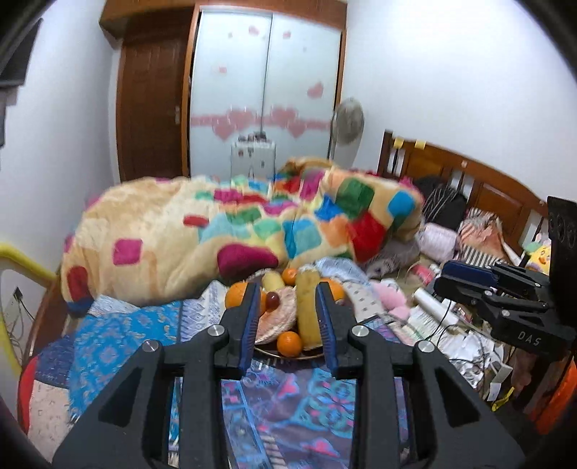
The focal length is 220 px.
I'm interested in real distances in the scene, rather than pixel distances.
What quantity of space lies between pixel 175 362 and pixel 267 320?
0.739 feet

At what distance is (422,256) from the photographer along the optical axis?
35.67 inches

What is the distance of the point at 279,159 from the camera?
2.127 meters

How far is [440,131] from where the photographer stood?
1.093 metres

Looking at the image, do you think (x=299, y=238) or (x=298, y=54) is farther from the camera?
(x=298, y=54)

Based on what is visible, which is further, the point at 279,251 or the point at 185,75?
the point at 185,75

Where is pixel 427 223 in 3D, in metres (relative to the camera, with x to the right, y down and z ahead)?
(0.693, -0.047, 0.956)

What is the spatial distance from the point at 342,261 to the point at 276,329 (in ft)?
1.076

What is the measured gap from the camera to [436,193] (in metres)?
1.005

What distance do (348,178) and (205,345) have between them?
0.826 m

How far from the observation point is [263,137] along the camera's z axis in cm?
176.7

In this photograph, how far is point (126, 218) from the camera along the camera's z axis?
55.8 cm

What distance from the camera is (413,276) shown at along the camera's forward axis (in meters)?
0.771

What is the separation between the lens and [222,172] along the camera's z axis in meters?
2.004

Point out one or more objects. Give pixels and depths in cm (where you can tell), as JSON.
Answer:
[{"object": "blue patterned bedcover", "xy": [288, 396], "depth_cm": 21.5}, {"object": "round plate", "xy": [308, 356], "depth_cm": 25.7}, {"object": "small dark red fruit", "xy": [272, 298], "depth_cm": 29.5}, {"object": "long yellow fruit", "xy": [306, 310], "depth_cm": 26.9}, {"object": "wooden headboard", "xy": [468, 180], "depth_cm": 98.4}, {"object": "bunched colourful blanket", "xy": [234, 224]}]

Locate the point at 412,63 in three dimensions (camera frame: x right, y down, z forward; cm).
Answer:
(91.9, -126.2, 110.0)

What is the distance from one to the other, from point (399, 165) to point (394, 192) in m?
1.015

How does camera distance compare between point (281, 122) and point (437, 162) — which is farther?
point (281, 122)
